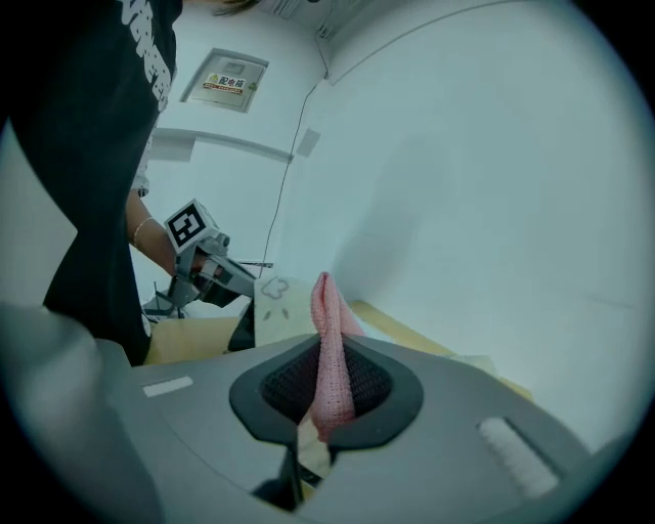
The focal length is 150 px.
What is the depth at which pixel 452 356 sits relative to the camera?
286mm

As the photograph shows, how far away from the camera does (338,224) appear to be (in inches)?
27.73

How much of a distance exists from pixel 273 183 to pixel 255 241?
0.418 metres

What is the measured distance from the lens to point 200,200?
750mm

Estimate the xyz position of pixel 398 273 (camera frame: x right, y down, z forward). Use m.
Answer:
(0.218, 0.049, 0.461)

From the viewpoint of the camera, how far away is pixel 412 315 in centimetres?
41.0

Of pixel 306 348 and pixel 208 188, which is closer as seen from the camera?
pixel 306 348

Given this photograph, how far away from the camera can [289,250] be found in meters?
1.077

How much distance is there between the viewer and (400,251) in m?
0.459

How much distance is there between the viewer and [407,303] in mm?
428

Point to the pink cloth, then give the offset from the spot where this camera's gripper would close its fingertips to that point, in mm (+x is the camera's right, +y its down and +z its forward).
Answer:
(330, 349), offset (7, 6, -16)

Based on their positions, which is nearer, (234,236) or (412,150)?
(412,150)

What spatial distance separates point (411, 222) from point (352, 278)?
31.3 centimetres

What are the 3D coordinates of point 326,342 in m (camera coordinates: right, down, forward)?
(-0.002, 0.056, 0.095)

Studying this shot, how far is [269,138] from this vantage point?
2.733 ft

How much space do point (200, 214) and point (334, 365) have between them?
248 mm

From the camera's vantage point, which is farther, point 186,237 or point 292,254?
point 292,254

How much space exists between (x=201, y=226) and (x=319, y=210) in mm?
701
